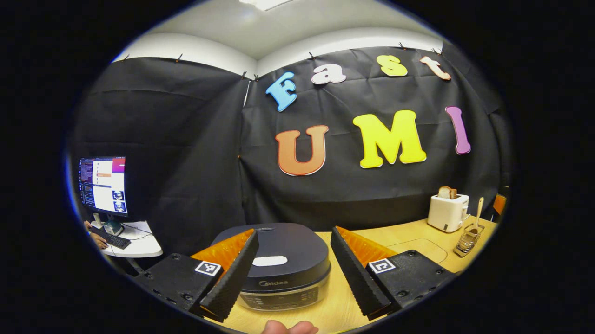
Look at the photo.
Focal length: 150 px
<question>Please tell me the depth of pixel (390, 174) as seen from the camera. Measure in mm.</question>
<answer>556</answer>
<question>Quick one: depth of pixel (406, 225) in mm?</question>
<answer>496</answer>
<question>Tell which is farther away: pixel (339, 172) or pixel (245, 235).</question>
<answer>pixel (339, 172)</answer>
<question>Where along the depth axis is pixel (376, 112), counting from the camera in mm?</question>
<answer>578</answer>
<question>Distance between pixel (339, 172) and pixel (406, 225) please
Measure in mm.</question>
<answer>460</answer>
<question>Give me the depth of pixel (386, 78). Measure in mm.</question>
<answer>532</answer>
